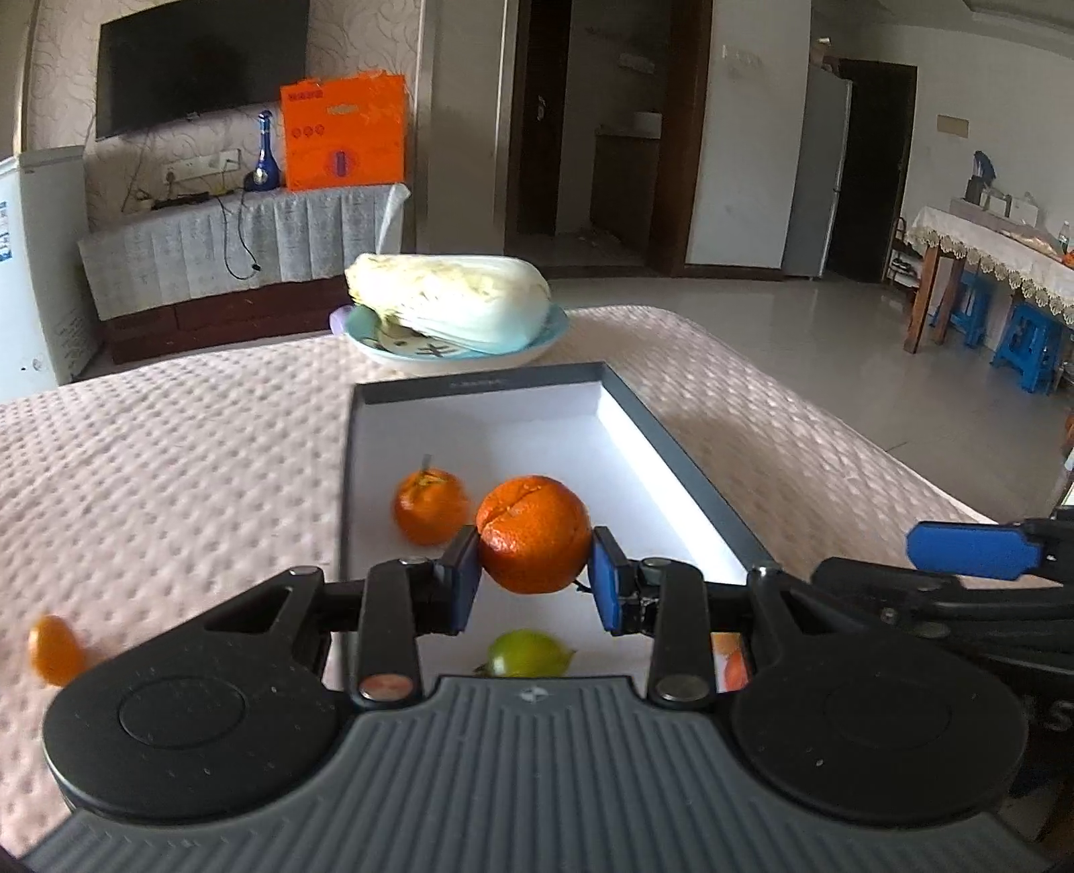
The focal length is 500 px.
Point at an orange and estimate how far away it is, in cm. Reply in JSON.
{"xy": [535, 528], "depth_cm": 14.1}
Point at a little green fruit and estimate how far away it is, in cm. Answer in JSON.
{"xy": [520, 653], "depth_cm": 17.2}
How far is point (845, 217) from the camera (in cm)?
308.5
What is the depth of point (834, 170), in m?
2.623
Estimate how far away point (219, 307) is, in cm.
146.1
